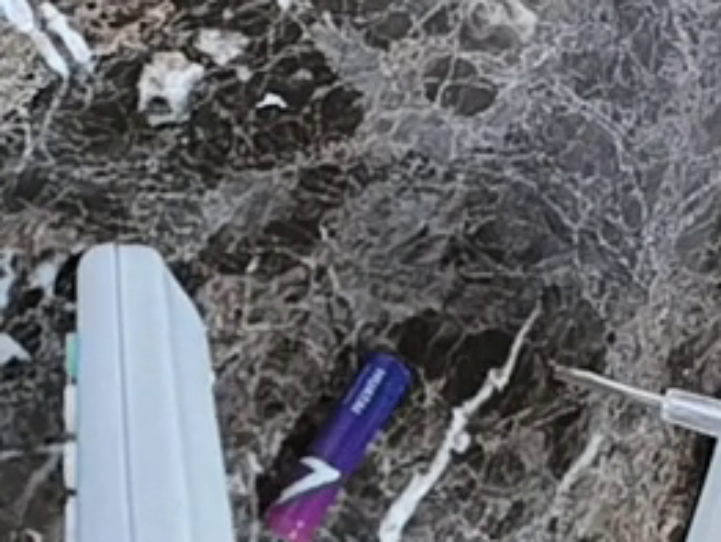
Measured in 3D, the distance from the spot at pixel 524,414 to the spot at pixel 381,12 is 9.8 cm.
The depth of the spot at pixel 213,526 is 11.4 cm.
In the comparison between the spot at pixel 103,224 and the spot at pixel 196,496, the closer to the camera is the spot at pixel 196,496.
